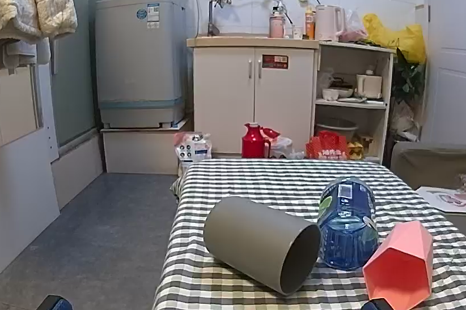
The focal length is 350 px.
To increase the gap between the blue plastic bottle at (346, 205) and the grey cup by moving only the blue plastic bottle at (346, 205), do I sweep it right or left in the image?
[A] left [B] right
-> [B]
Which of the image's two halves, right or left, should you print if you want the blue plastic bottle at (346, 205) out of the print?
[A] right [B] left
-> [B]
